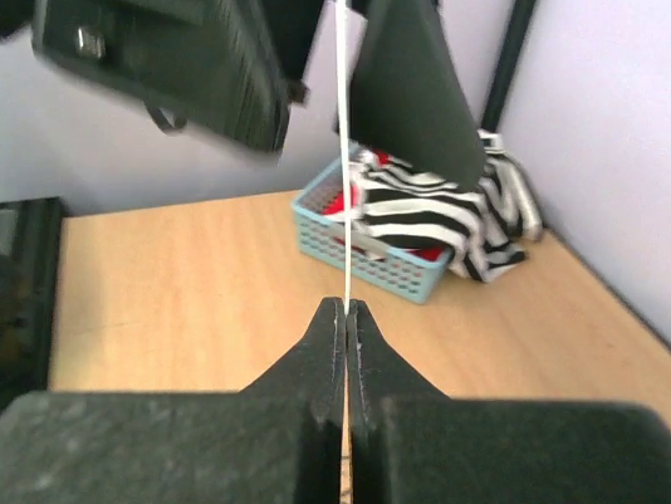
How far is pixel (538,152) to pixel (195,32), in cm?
81.2 centimetres
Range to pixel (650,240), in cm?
64.3 centimetres
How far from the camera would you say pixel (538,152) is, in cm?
82.3 centimetres
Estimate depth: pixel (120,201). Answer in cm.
78.9 centimetres
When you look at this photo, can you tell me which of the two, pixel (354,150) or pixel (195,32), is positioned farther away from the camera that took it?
pixel (354,150)
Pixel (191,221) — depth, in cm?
73.1 centimetres
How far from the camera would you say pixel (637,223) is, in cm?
65.8 centimetres
